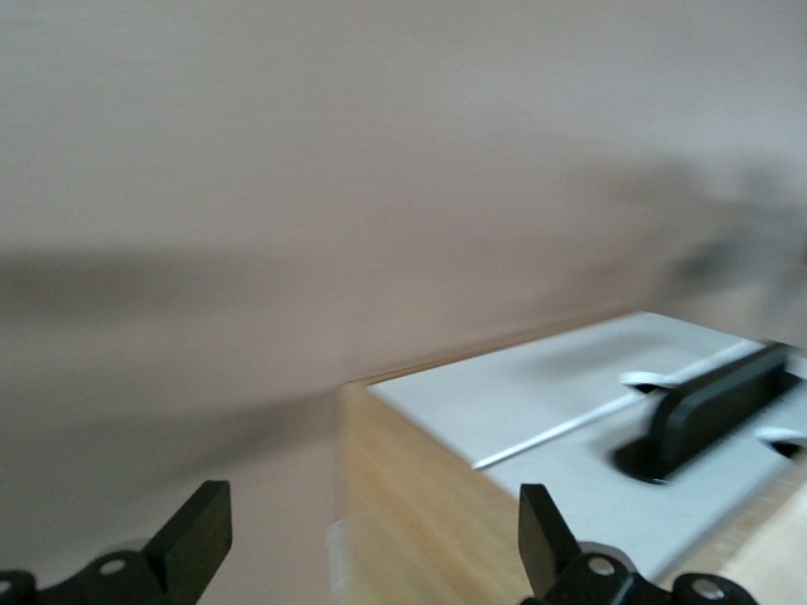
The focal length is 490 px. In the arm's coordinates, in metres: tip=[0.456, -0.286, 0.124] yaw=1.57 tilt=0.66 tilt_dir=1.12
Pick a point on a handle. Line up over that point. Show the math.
Handle: pixel (714, 409)
Going straight down, the gripper lands at: (245, 354)
Gap right in the image ≈ 0.178 m
Gap up in the image ≈ -0.020 m
Image right, in the arm's axes = (cos(yaw), sin(yaw)) = (cos(1.57), sin(1.57)) = (0.001, 1.000)
Image up, in the arm's axes = (-sin(yaw), cos(yaw)) = (-1.000, 0.001)
Move = gap right * image right + gap up * image up = 0.178 * (0.001, 1.000) + (-0.020) * (-1.000, 0.001) = (0.020, 0.178) m
Target = tip + move = (0.456, -0.286) + (0.020, 0.178) = (0.476, -0.108) m
Length of the move = sqrt(0.020^2 + 0.178^2) = 0.179 m
Lined up already (within 0.02 m)? 0.179 >= 0.02, so no
